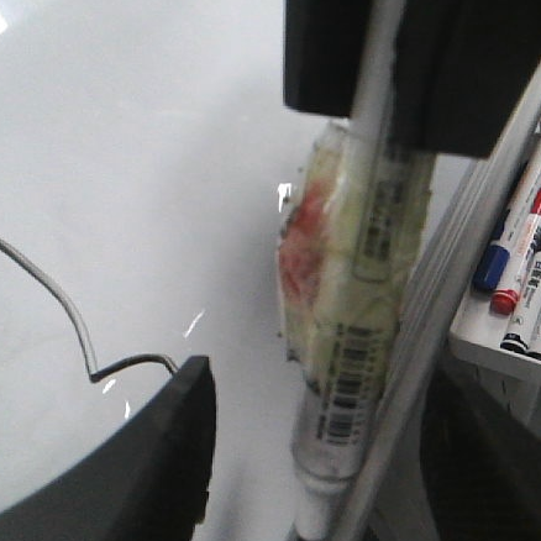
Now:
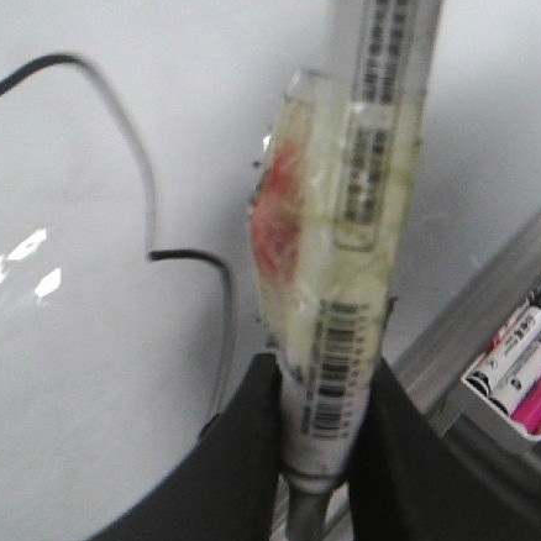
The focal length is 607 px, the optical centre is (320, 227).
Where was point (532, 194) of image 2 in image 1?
[448, 165]
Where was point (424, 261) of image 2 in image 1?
hidden
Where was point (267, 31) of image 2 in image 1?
[131, 145]
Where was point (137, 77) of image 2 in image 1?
[30, 234]
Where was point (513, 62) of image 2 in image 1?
hidden
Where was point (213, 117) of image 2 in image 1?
[109, 237]
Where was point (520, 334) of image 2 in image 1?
[534, 282]
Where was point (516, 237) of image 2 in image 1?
[447, 209]
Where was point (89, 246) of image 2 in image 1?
[39, 387]
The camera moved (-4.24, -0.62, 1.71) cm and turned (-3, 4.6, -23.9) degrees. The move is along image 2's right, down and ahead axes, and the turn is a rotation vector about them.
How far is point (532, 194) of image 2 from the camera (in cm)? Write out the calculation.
Same point in image 1: (448, 165)
Lens distortion: small
Without the rotation = (448, 165) rotated by (3, -4.6, 23.9) degrees = (420, 182)
Disparity in x = 420 - 532 = -112 px
Pixels from centre = 420 - 320 = 100 px
Depth = (focal length * move right - pixels from centre * move ahead) / disparity = (607 * (-4.24) - 100 * 1.71) / (-112) = (-2573.68 - 171) / (-112) = -2744.68 / (-112) = 24.5 cm
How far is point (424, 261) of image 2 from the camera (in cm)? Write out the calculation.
Same point in image 1: hidden, so can't triangulate
Estimated depth ≈ 20.4 cm
